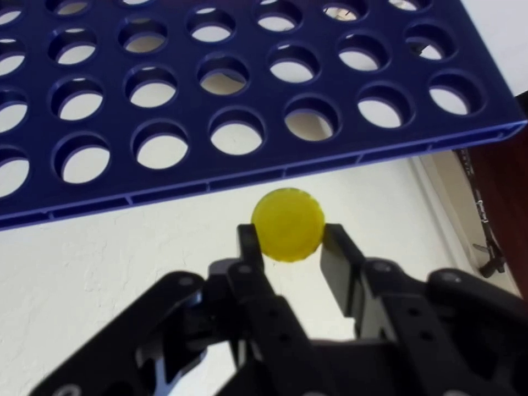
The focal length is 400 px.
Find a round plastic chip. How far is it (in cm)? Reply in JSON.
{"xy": [289, 216], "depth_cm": 16.6}
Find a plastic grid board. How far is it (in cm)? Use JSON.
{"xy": [386, 29], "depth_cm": 19.9}
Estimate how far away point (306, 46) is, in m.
0.197
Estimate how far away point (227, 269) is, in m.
0.127
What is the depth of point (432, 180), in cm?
141.0
